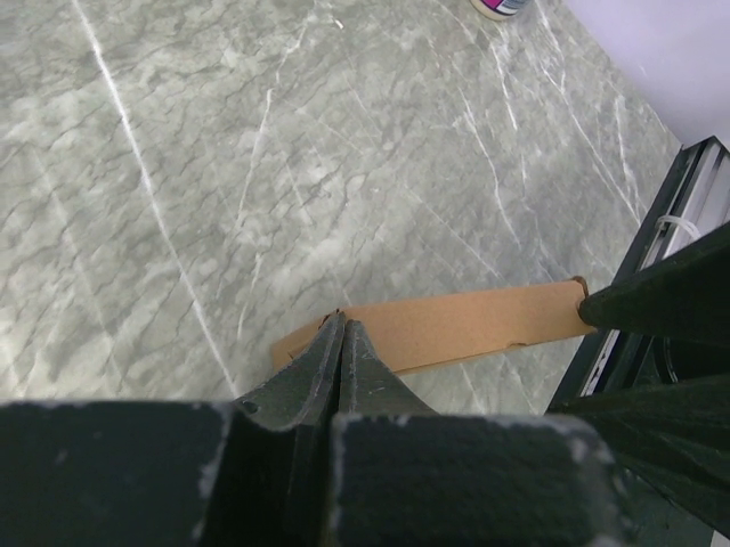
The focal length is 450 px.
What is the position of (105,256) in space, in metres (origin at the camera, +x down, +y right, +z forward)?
(-0.009, -0.119, 0.205)

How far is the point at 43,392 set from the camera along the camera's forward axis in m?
0.181

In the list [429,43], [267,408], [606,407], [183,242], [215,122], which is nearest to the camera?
[267,408]

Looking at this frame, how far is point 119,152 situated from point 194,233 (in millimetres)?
54

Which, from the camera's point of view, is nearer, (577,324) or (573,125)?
(577,324)

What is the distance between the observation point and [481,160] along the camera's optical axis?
325mm

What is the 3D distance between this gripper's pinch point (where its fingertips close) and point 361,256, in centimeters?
11.5

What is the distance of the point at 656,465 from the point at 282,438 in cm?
14.6

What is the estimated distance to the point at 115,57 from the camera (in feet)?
0.766

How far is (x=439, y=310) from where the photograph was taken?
17.2 centimetres

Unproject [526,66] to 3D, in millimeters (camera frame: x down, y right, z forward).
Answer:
(-181, 141, 382)

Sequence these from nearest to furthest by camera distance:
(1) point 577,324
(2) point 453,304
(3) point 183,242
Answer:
(2) point 453,304 → (1) point 577,324 → (3) point 183,242

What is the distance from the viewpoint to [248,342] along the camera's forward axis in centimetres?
22.0

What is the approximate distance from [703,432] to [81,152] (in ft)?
0.878

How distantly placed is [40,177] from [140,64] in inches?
3.25

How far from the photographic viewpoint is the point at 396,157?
0.292m

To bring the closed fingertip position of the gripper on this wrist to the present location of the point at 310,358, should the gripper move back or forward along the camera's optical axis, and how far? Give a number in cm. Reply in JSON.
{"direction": "back", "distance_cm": 4.4}

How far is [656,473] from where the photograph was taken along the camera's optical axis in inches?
5.54

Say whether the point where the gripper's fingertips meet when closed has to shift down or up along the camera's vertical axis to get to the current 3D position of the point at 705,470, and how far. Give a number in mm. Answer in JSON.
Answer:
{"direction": "down", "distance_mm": 38}

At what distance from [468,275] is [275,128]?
15.0 centimetres

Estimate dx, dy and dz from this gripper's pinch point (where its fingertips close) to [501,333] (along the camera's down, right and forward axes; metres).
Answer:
(0.005, 0.061, 0.028)

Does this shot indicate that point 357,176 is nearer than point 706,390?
No

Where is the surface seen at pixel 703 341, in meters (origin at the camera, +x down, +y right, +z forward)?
(0.026, 0.138, 0.180)

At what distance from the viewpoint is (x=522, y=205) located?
329 mm

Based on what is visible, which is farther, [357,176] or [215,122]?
[357,176]

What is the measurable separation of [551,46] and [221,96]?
0.316m

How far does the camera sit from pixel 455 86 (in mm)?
337
